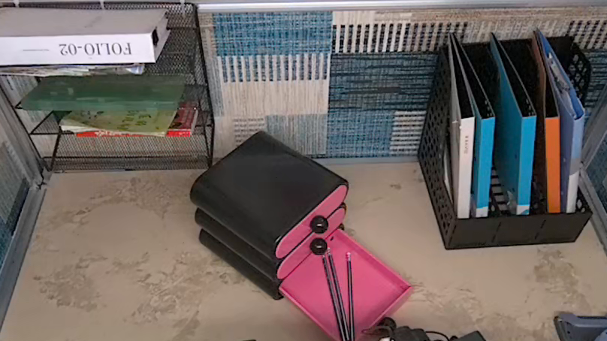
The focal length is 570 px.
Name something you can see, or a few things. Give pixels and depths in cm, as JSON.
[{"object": "pink top drawer", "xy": [318, 214], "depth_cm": 92.4}, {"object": "pink bottom drawer", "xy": [378, 287], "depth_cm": 101.9}, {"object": "pink middle drawer", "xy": [300, 252], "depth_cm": 94.8}, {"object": "black pink drawer unit", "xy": [284, 232], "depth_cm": 88.5}, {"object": "black mesh shelf rack", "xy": [156, 115], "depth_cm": 104.3}, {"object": "orange binder", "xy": [547, 145], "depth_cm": 91.9}]
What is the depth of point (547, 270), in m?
1.06
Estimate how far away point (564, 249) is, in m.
1.08
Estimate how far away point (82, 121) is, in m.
1.01
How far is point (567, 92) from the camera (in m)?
0.91
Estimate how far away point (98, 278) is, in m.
1.06
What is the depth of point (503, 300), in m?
1.02
